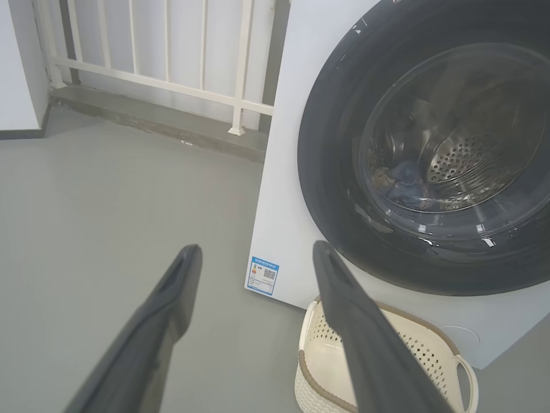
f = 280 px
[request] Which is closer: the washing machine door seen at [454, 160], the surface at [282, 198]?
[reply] The nearer one is the washing machine door seen at [454, 160].
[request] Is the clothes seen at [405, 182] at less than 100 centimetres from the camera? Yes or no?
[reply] Yes
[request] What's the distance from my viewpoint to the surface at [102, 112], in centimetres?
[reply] About 132.6 centimetres from the camera.
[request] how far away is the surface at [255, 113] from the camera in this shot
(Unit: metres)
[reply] Its depth is about 1.238 metres.
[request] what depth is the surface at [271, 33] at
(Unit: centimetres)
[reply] Roughly 101.7 centimetres from the viewpoint.
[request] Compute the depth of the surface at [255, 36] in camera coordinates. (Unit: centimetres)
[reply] The depth is 103.5 centimetres.
